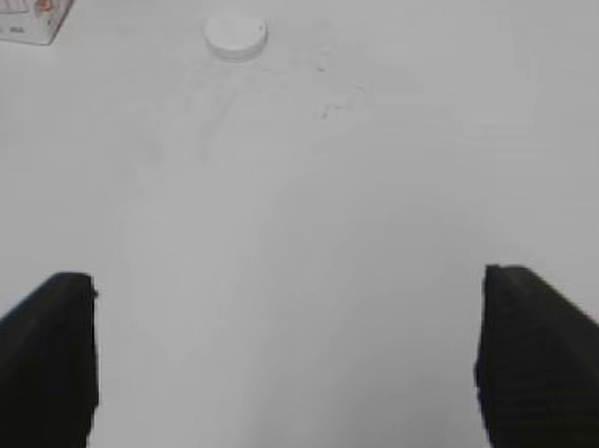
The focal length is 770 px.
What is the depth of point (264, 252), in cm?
40.1
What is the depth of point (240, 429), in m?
0.345
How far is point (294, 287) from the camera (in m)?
0.388
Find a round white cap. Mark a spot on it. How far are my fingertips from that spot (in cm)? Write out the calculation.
Where the fingertips would meet: at (290, 327), depth ≈ 12.1 cm
Round white cap: at (237, 38), depth ≈ 49.2 cm
Ahead = object depth - fingertip depth = 49.2 - 12.1 = 37.1 cm
Right of the fingertips ≈ -3.8 cm
Down from the fingertips ≈ -10.7 cm
Total distance = sqrt(ahead^2 + right^2 + down^2) = sqrt(37.1^2 + (-3.8)^2 + (-10.7)^2) = 38.8 cm
